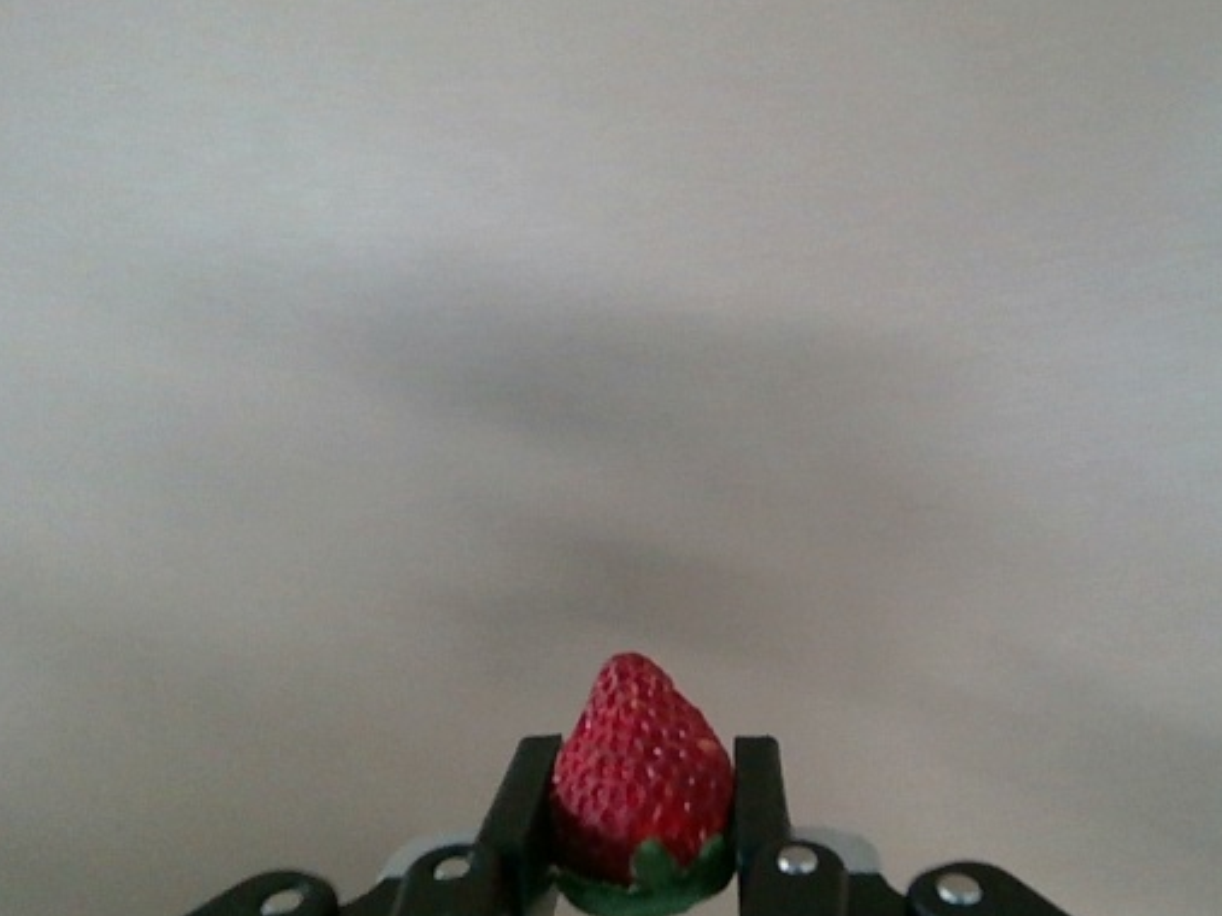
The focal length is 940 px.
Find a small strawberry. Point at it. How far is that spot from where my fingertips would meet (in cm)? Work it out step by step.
Where the fingertips would meet: pixel (648, 784), depth ≈ 16.4 cm
Small strawberry: pixel (642, 791), depth ≈ 13.4 cm
Ahead = object depth − fingertip depth = 13.4 − 16.4 = -3.0 cm
Right of the fingertips ≈ 0.1 cm
Down from the fingertips ≈ -1.0 cm
Distance = √(ahead² + right² + down²) = √((-3.0)² + 0.1² + (-1.0)²) = 3.2 cm
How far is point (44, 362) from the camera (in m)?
0.333
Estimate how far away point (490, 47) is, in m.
0.278
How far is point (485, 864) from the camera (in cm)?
11.7
